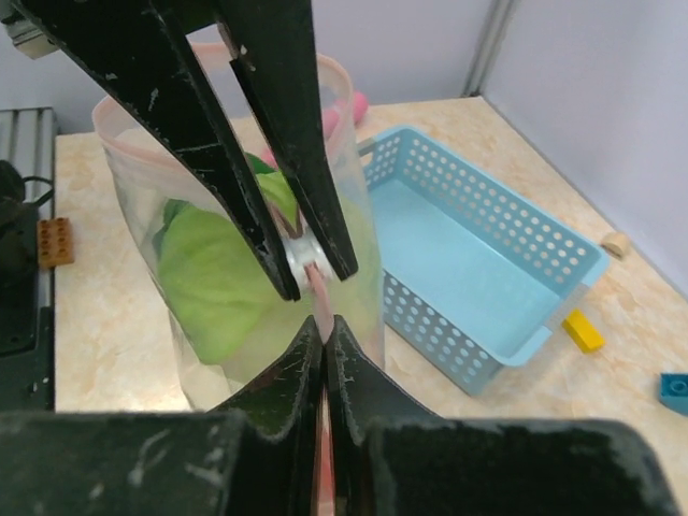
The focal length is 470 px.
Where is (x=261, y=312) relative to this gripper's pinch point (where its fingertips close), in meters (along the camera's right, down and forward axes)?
(-0.024, -0.002, 0.017)

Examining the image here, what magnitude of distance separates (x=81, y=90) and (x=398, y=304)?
0.560 meters

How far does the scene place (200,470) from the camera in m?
0.031

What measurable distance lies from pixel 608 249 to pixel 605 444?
681 millimetres

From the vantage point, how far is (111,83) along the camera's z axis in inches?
3.42

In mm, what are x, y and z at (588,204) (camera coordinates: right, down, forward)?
(362, -79, 689)

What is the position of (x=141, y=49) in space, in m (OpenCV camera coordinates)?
(-0.037, -0.038, 0.084)

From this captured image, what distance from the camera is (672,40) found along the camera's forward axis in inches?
22.48

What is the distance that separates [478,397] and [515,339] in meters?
0.086

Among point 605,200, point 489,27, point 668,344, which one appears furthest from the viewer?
point 489,27

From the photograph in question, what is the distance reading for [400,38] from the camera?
789 mm

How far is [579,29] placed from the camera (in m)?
0.684

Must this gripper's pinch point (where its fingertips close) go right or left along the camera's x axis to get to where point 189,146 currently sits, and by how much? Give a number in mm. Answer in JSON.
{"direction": "left", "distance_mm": 27}

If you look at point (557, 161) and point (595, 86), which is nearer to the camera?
point (595, 86)

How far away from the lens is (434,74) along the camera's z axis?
87.5 centimetres

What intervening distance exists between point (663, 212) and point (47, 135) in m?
0.840

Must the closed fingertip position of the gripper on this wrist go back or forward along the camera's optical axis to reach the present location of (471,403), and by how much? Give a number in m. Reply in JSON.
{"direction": "forward", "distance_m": 0.301}

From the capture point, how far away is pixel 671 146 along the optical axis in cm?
59.6

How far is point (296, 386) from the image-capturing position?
0.292 ft

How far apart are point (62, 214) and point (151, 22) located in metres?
0.545

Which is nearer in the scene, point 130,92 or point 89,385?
point 130,92

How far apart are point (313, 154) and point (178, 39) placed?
0.035 metres

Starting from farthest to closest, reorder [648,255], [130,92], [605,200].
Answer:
[605,200]
[648,255]
[130,92]

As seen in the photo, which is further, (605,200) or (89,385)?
(605,200)

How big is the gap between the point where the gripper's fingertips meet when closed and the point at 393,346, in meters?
0.343

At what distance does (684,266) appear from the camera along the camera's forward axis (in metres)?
0.610

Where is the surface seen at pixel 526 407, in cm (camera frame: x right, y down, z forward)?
(17.8, 14.7, 45.4)
